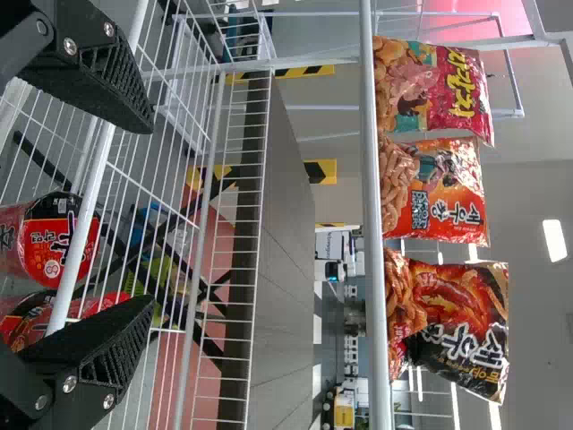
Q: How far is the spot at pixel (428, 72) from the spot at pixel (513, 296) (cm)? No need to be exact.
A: roughly 211 cm
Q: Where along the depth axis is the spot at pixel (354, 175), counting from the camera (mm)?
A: roughly 1734 mm
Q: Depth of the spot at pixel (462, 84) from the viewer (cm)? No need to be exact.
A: roughly 54 cm
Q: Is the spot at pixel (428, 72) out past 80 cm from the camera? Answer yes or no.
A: no
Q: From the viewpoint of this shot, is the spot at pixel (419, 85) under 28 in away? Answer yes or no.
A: yes
